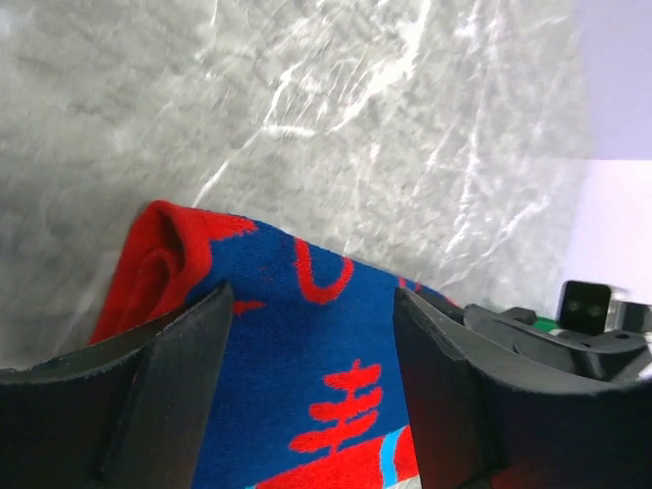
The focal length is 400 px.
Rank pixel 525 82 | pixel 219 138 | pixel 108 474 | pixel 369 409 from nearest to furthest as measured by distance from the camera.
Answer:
pixel 108 474, pixel 219 138, pixel 369 409, pixel 525 82

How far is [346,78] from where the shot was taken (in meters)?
0.187

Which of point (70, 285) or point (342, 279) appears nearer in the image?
point (70, 285)

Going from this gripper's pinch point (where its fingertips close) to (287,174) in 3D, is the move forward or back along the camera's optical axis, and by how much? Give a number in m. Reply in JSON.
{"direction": "forward", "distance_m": 0.021}

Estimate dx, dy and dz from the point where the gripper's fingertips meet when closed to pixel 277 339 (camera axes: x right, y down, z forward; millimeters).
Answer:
(-14, 21, 16)

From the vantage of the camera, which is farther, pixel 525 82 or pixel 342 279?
pixel 525 82

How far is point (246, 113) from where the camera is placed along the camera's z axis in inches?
5.87

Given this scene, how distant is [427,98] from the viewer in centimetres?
24.6

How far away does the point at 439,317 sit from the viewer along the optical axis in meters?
0.110

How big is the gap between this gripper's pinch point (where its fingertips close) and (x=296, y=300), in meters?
0.019

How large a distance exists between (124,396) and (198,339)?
0.132 ft

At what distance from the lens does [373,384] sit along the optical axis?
8.98 inches

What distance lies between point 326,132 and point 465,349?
12.6 cm

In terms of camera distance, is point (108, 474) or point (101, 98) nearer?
point (108, 474)

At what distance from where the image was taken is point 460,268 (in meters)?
0.335

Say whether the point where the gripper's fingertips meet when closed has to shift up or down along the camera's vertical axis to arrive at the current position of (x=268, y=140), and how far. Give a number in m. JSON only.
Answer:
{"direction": "up", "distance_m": 0.060}

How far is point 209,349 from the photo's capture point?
12.6cm

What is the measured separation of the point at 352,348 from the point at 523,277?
375mm

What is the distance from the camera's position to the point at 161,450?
91 millimetres

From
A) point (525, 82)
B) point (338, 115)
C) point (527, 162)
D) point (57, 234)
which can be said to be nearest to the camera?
point (57, 234)

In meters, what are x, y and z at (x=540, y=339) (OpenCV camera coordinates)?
(0.120, 0.052, 0.220)

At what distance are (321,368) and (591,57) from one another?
0.573 metres

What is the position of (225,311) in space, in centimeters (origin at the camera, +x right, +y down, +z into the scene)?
(-3.6, 2.3, 14.4)

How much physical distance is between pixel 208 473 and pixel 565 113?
0.575m

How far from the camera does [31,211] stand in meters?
0.104

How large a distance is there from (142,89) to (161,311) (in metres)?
0.068

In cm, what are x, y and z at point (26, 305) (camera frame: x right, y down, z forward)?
(-8.1, 1.6, 10.7)
